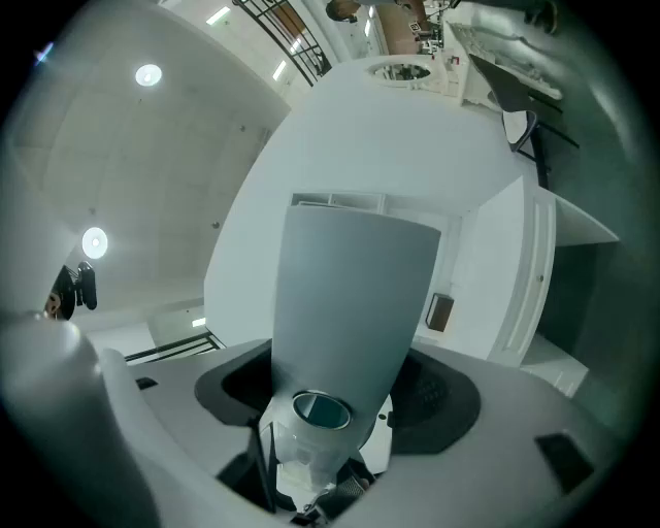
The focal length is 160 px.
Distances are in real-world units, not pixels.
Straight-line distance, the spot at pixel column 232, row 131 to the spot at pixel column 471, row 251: 4.363 m.
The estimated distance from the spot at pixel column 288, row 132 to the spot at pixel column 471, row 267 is 1.950 m.
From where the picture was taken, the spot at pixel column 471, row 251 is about 0.623 m away.
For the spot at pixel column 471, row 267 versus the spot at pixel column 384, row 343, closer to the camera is the spot at pixel column 384, row 343.
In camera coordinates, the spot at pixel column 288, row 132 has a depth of 1.333 m.
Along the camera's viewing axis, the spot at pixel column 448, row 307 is 0.701 m out.
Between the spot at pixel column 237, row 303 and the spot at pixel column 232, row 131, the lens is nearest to the spot at pixel column 237, row 303.
